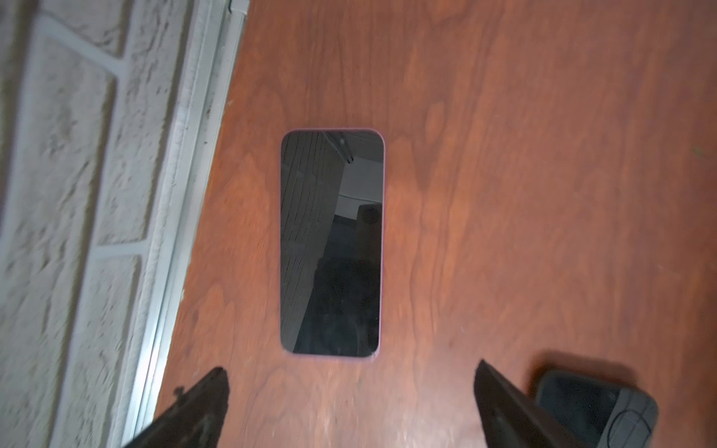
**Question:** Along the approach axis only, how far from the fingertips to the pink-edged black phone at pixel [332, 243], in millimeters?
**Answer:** 95

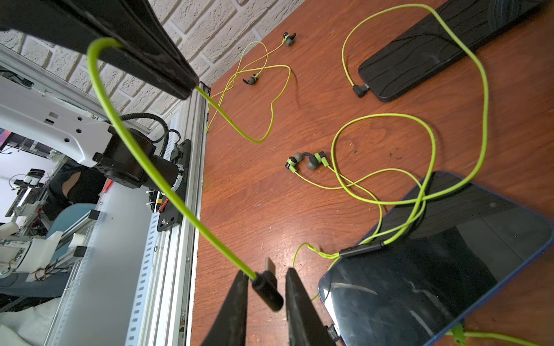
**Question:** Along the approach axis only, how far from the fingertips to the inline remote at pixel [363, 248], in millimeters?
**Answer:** 53

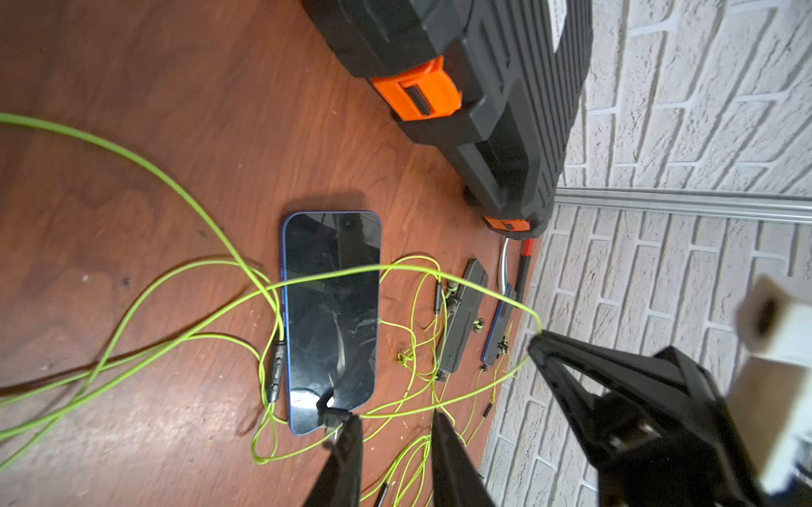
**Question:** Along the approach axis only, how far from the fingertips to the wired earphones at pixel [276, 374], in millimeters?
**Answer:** 69

